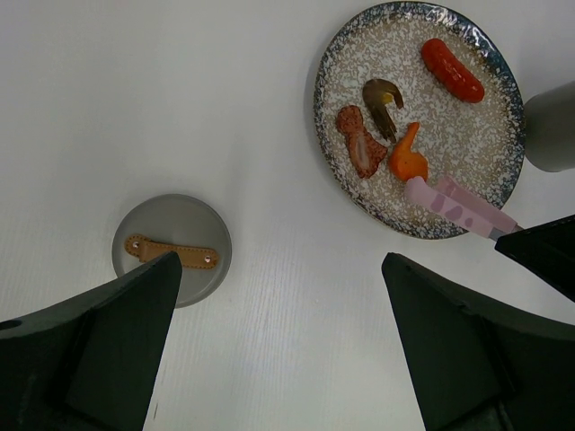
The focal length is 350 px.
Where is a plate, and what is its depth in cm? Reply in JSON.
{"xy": [472, 143], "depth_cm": 42.2}
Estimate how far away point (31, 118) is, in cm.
31.7
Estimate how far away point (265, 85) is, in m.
0.370
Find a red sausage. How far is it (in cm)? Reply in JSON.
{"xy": [440, 60], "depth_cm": 39.0}
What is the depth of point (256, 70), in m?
0.369
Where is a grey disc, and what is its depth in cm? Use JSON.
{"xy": [171, 219], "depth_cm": 32.0}
